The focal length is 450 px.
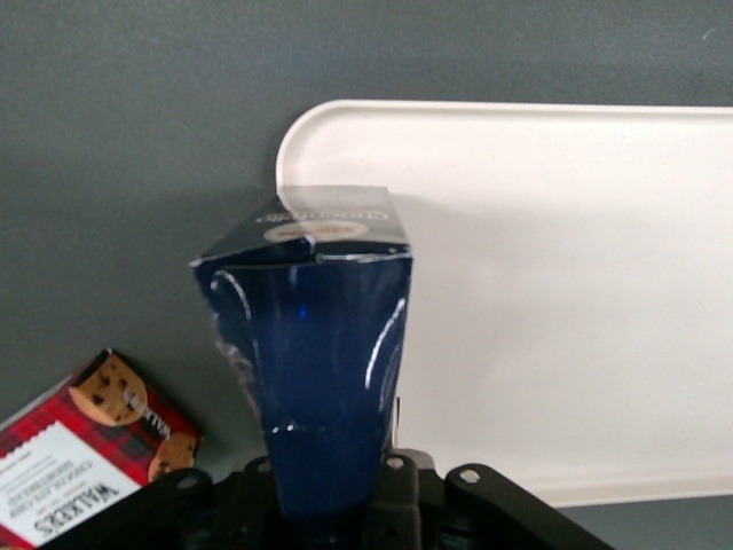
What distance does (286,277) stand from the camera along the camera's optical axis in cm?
7.8

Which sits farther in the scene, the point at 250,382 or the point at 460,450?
the point at 460,450

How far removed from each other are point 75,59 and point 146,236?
82 millimetres

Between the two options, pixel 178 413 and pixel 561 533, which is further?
pixel 178 413

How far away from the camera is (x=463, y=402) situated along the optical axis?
27.1cm

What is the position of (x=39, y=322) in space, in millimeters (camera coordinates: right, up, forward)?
(-172, -22, 229)

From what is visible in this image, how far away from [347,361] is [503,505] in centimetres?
5.0

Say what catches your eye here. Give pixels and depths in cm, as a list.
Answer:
- tray (550, 288): 25.1 cm
- flat red tartan box (86, 464): 20.1 cm
- cookie box (315, 379): 8.3 cm

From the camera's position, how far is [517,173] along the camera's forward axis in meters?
0.226

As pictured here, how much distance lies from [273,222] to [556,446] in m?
0.262

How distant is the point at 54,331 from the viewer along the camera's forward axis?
232 millimetres

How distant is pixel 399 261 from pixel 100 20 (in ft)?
0.638

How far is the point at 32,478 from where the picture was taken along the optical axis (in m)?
0.200

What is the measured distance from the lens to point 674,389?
285 mm

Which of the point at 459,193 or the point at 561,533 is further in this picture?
the point at 459,193

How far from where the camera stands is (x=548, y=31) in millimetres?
208

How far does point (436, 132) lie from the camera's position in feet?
0.706

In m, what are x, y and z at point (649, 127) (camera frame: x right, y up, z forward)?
(0.143, 0.078, 0.226)
